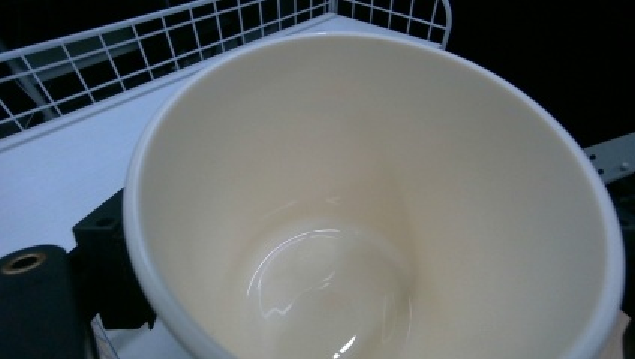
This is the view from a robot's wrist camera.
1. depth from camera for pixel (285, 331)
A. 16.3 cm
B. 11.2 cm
B
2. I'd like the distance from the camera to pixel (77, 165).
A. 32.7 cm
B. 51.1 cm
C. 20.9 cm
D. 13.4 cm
C
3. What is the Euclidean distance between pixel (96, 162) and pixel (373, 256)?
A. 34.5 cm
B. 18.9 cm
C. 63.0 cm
B
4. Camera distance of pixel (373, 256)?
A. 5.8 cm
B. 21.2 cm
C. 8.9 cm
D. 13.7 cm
D
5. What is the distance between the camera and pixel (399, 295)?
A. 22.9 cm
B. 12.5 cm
B
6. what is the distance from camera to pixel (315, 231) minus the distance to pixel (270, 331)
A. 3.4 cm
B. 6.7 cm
A
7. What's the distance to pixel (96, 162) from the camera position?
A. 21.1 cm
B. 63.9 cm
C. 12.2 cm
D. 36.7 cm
A
